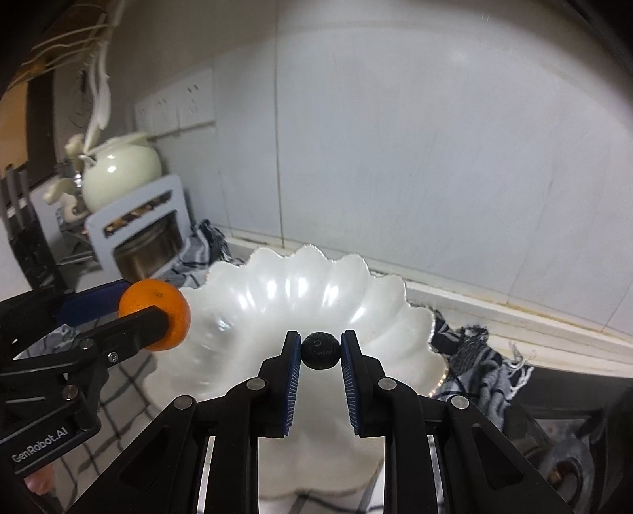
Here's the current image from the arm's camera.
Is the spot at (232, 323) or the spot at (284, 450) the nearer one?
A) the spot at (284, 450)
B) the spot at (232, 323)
A

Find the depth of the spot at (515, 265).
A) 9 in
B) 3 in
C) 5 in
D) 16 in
A

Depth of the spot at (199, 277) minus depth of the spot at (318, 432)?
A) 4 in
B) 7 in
B

